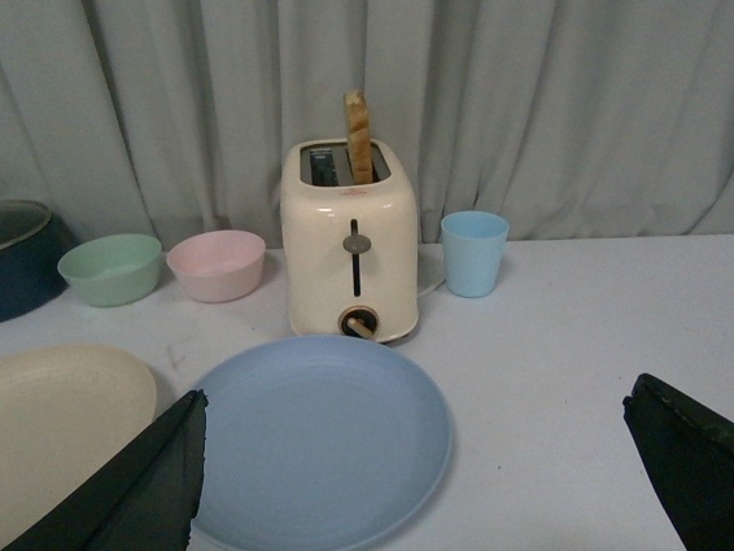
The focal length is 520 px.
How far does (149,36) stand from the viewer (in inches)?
21.65

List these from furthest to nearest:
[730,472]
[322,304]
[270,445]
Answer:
[322,304] → [270,445] → [730,472]

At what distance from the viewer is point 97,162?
2.030 ft

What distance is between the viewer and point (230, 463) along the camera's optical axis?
0.401m

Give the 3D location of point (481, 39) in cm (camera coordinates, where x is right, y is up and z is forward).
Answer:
(12.5, 25.7, 56.4)

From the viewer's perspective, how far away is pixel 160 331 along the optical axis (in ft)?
1.835

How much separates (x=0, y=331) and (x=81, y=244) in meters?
0.163

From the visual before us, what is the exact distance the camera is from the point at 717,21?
1.909ft

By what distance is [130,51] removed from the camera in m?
0.560

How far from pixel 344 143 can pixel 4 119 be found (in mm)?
397

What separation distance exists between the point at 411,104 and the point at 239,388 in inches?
14.38

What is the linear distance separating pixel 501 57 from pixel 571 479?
43.7cm

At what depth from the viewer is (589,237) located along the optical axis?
74.5 cm

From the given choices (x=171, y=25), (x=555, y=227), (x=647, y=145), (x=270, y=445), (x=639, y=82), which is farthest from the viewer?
(x=555, y=227)

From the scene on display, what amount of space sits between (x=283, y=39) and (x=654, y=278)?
20.67 inches

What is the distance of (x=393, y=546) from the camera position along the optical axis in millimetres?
342

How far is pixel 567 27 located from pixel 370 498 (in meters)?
0.531

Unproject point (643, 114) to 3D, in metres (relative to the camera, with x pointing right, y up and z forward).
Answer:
(0.338, 0.196, 0.634)

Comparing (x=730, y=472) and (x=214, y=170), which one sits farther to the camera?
(x=214, y=170)

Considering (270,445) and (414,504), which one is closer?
(414,504)

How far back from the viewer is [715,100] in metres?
0.632

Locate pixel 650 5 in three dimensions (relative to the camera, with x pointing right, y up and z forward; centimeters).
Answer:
(30.8, 29.4, 56.5)

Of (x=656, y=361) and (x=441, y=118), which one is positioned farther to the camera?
(x=441, y=118)
